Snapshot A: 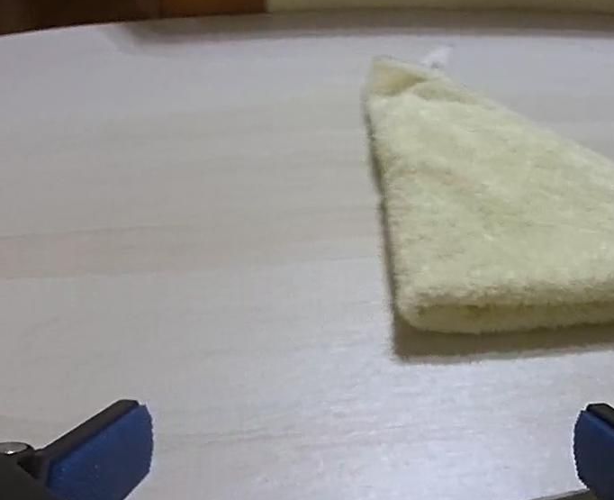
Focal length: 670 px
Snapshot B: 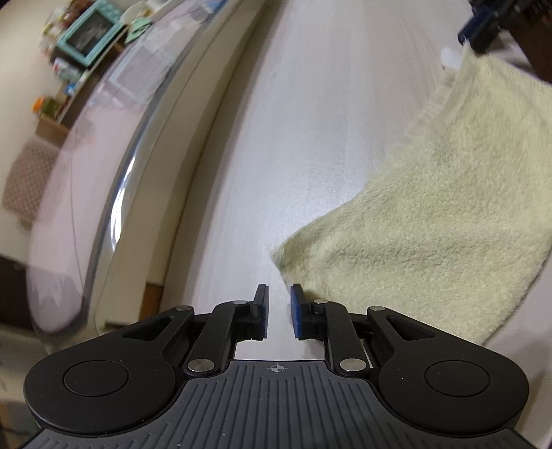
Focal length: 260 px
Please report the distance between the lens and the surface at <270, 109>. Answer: 26.9 centimeters
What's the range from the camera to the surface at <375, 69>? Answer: 21.7 centimeters
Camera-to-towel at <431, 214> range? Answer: 14.3 centimeters
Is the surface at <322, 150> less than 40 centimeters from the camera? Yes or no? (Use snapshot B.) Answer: yes
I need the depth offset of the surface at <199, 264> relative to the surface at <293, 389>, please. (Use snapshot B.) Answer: 19.2 centimeters
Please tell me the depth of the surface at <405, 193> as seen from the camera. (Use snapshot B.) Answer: 15.5 centimeters
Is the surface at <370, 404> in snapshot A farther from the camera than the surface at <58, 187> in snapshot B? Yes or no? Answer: no
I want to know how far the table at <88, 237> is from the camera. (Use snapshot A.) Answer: 27.7 centimeters
